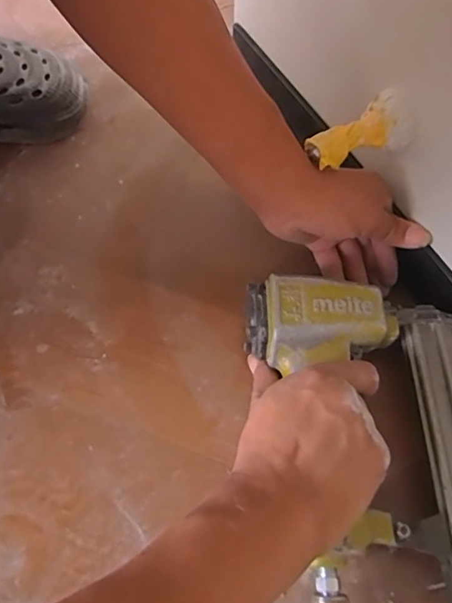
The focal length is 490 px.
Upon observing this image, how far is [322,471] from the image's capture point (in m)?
0.291

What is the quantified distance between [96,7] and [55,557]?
14.43 inches

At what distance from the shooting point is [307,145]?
366 millimetres

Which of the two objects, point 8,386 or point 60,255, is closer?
point 8,386

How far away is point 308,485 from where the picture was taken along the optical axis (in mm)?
285

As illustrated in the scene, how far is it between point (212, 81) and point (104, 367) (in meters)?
0.241

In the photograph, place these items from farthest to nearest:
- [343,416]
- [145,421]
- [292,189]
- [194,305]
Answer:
[194,305], [145,421], [292,189], [343,416]

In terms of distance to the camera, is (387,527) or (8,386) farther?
(8,386)

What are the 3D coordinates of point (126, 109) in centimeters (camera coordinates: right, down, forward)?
(-11.5, -22.2, 55.8)

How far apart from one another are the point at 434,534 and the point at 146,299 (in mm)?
285

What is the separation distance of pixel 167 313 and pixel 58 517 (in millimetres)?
176

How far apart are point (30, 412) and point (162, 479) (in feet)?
0.391

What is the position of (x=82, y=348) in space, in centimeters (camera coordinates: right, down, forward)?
(-12.2, 4.0, 42.3)

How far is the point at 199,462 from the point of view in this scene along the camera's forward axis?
378 millimetres

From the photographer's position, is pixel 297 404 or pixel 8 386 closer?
pixel 297 404

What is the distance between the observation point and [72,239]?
475mm

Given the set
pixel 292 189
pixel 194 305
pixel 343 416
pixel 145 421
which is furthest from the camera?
pixel 194 305

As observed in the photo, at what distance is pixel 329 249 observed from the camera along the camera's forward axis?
439 mm

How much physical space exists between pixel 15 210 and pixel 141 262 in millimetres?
146

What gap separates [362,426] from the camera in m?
0.308

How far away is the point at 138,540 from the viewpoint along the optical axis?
35.4 centimetres

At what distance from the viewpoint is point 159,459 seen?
378 mm

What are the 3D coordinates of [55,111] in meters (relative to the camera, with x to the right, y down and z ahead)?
(-0.176, -0.197, 0.501)
